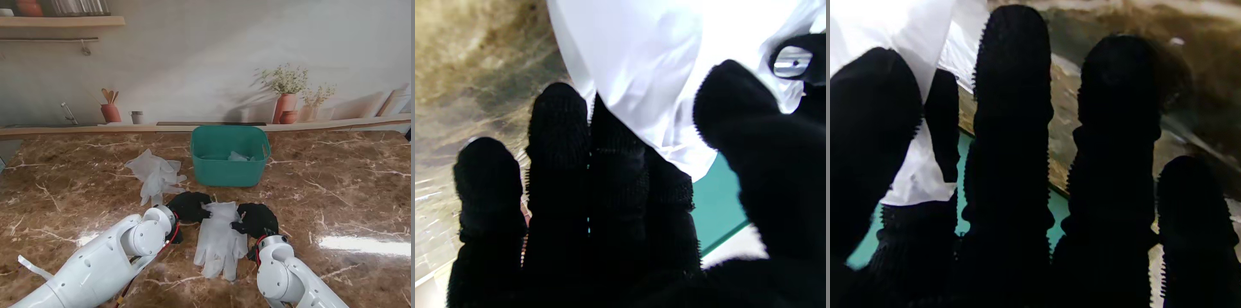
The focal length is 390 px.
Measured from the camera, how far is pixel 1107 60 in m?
0.098

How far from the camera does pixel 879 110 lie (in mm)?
70

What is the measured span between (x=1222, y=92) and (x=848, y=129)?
0.083 meters

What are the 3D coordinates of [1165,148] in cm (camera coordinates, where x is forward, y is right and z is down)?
(13.2, 4.1, -0.2)

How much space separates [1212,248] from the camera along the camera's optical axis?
0.120m

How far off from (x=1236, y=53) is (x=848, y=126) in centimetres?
7.9

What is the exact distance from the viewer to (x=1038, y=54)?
0.093 meters

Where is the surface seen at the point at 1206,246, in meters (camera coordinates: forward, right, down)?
(0.120, 0.047, 0.025)

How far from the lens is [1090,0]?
0.097 m

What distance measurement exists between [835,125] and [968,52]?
0.101 m

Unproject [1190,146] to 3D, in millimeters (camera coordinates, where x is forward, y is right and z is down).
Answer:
(123, 45, -3)

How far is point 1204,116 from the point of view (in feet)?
0.355

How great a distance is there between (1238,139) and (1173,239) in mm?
35

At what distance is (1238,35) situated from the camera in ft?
0.268

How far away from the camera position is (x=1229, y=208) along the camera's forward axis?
14.0cm

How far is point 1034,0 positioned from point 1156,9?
0.117 ft

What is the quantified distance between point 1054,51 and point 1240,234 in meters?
0.092

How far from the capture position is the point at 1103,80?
0.099 meters
